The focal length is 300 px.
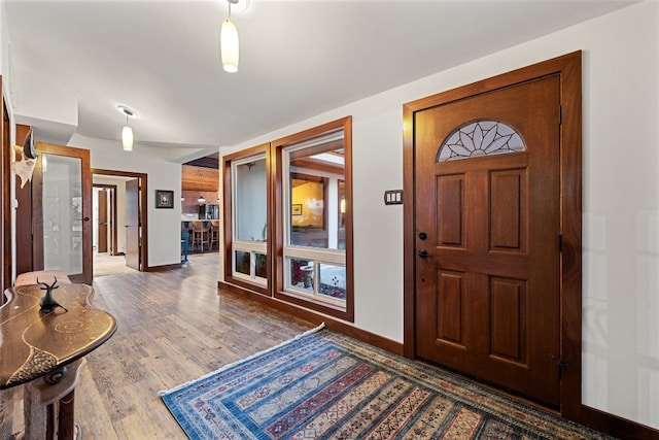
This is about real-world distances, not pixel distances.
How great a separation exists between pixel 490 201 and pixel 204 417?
88.4 inches

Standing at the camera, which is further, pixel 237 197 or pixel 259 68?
pixel 237 197

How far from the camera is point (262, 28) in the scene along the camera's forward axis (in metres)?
2.02

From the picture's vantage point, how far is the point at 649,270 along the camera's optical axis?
1.50m

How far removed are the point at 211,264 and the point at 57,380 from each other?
251 inches

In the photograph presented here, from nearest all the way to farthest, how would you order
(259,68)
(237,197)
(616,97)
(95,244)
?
(616,97), (259,68), (237,197), (95,244)

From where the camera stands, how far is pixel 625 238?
1553 millimetres

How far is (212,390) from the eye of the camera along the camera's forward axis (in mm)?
2014

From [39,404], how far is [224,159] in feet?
12.8

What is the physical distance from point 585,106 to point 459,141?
2.26 feet

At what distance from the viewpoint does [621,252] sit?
156 cm

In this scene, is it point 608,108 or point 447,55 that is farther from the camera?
point 447,55

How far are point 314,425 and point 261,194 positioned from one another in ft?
10.1

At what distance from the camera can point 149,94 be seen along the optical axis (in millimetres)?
3174

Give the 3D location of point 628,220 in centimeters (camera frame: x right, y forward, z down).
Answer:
(156, 154, 0)

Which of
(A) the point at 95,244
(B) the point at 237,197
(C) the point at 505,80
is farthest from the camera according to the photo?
(A) the point at 95,244

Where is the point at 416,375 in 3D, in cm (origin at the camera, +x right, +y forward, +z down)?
(64, 218, 114)

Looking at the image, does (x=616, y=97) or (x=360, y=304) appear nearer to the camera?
(x=616, y=97)

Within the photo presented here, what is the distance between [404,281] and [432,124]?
4.13 feet

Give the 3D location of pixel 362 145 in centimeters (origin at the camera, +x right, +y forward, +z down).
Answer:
(31, 274, -68)

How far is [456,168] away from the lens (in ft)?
6.98

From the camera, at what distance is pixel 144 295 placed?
4.36 meters

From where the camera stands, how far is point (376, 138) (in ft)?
8.64
